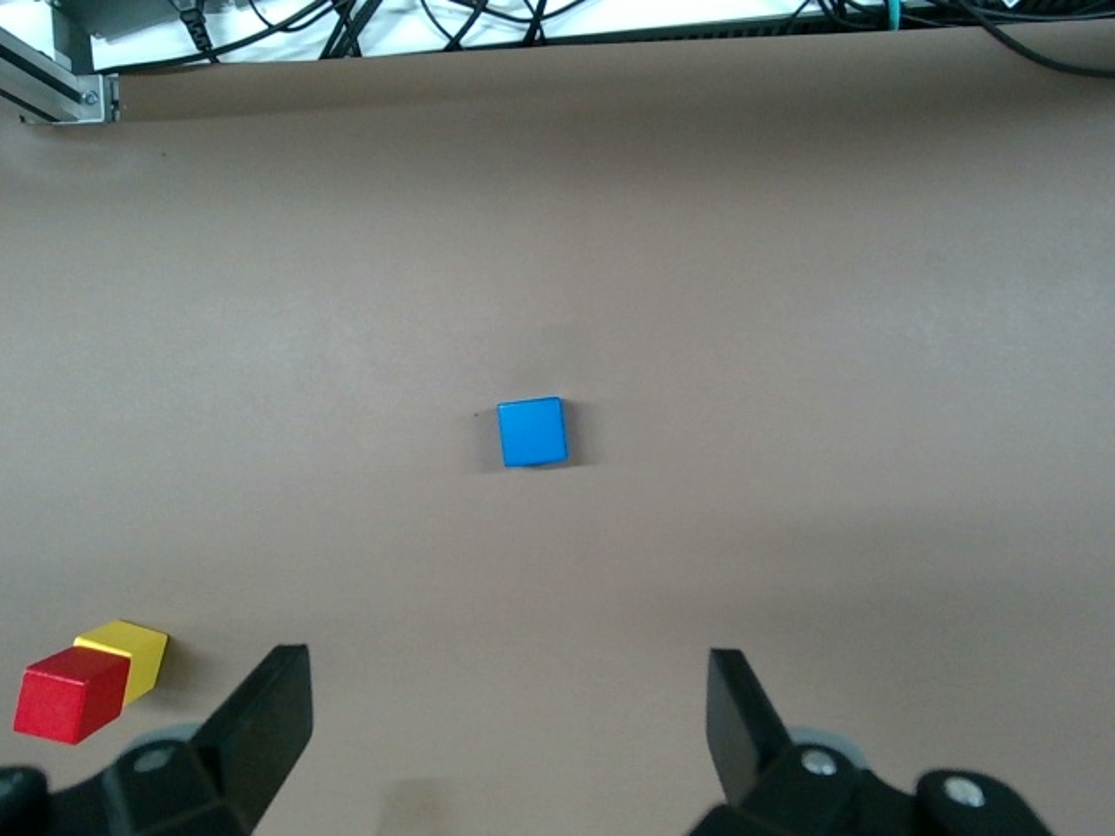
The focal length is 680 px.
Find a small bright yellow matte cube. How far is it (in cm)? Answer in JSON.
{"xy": [129, 640], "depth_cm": 55.9}
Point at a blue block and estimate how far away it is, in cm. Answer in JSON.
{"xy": [532, 425], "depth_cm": 52.1}
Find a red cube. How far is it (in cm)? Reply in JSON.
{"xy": [72, 695], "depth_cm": 48.6}
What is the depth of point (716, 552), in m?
0.57
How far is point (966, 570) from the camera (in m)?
0.56
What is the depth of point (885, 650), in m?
0.56
